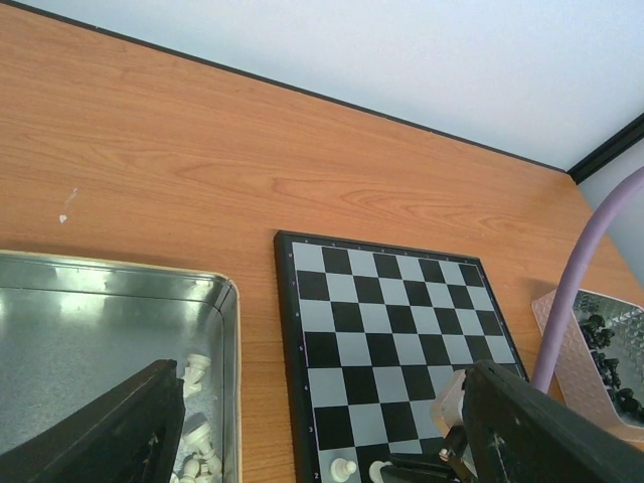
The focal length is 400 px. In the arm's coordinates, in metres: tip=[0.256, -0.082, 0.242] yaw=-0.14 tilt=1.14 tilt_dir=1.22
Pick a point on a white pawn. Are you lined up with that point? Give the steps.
White pawn: at (343, 468)
Spot straight below the gripper: below the image
Error right in the image ≈ 0.115 m
Error up in the image ≈ 0.017 m
Image right, in the arm's axes = (cos(yaw), sin(yaw)) = (cos(-0.14), sin(-0.14)) = (0.990, -0.140)
Image up, in the arm's axes = (-sin(yaw), cos(yaw)) = (0.140, 0.990)
Move = error right × image right + error up × image up = 0.115 × (0.990, -0.140) + 0.017 × (0.140, 0.990) = (0.116, 0.001) m
New position = tip + move = (0.256, -0.082) + (0.116, 0.001) = (0.372, -0.081) m
Distance to move = √(0.116² + 0.001²) = 0.116 m
Lined up (within 0.02 m)? 0.116 ≥ 0.02, so no
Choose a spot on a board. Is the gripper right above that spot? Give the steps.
Board: at (383, 321)
Spot straight below the gripper: below the image
Error right in the image ≈ 0.165 m
Error up in the image ≈ 0.150 m
Image right, in the arm's axes = (cos(yaw), sin(yaw)) = (cos(-0.14), sin(-0.14)) = (0.990, -0.140)
Image up, in the arm's axes = (-sin(yaw), cos(yaw)) = (0.140, 0.990)
Move = error right × image right + error up × image up = 0.165 × (0.990, -0.140) + 0.150 × (0.140, 0.990) = (0.184, 0.125) m
New position = tip + move = (0.256, -0.082) + (0.184, 0.125) = (0.440, 0.043) m
Distance to move = √(0.184² + 0.125²) = 0.222 m
Lined up (within 0.02 m)? 0.222 ≥ 0.02, so no
